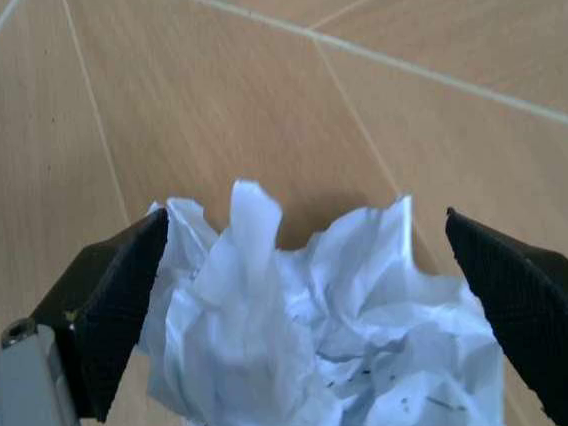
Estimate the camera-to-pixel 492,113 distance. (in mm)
217 mm.

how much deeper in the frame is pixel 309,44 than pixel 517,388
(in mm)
59 mm.

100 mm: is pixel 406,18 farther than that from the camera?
Yes.

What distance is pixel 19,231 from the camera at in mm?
183 mm.

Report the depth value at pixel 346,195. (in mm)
197 mm.

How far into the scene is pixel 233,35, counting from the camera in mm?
229 mm.

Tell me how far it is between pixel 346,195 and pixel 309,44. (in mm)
90 mm.

